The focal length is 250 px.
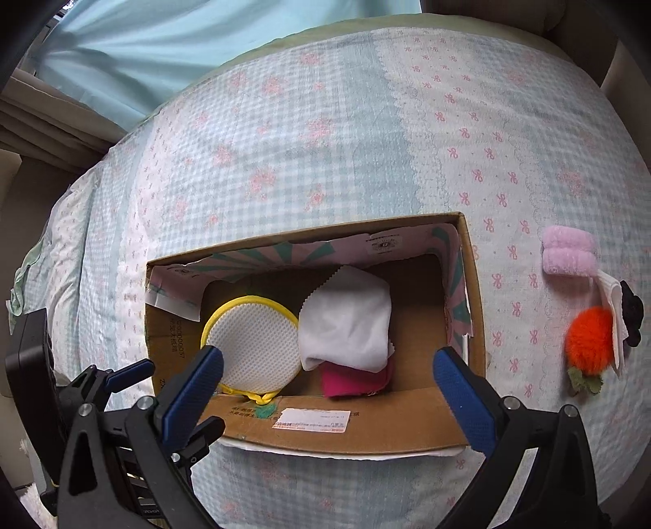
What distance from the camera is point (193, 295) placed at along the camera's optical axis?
11.45 inches

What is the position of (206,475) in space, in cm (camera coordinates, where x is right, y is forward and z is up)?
(-20.5, 29.0, -33.7)

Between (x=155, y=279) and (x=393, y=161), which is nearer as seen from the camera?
(x=155, y=279)

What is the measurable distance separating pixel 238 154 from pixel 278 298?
241 millimetres

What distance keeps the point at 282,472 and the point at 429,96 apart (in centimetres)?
55.4

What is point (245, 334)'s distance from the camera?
0.221 metres

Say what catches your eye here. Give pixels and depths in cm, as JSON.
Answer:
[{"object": "cardboard box", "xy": [366, 427], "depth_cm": 17.5}, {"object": "white cloth", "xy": [346, 326], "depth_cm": 20.1}]

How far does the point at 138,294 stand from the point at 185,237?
0.562 feet

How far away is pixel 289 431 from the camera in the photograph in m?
0.184

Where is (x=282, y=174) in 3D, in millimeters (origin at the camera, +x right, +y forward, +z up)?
(-58, 310, 138)

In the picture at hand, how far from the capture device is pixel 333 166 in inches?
11.38

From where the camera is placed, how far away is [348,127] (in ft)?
0.948

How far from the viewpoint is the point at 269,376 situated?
9.25 inches

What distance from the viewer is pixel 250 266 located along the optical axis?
0.838 ft

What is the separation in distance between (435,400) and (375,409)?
5.6 cm

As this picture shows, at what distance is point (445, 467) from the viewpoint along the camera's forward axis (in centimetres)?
20.1

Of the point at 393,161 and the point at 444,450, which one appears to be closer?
the point at 444,450

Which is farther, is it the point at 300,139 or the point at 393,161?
the point at 300,139
